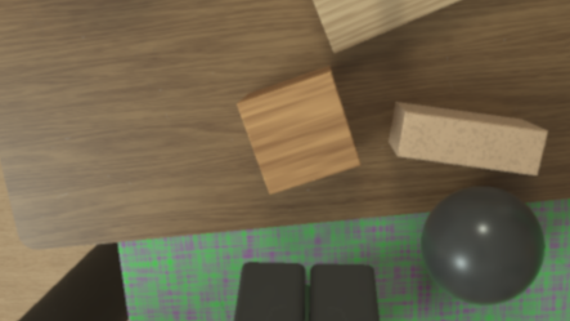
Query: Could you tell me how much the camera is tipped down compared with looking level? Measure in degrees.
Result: 77
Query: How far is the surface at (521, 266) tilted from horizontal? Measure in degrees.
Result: 23
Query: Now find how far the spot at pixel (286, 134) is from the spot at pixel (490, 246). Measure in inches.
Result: 5.1
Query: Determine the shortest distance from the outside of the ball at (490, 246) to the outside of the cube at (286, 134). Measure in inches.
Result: 2.2
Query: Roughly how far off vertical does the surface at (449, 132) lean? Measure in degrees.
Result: 90
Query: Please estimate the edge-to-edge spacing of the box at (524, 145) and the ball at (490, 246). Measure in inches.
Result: 0.5
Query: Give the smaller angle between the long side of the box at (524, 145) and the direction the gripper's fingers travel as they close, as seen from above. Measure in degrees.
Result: 7
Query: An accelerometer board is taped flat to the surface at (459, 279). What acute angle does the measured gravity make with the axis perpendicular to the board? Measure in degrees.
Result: 37
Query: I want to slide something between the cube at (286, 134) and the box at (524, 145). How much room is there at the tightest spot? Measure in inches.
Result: 0.9
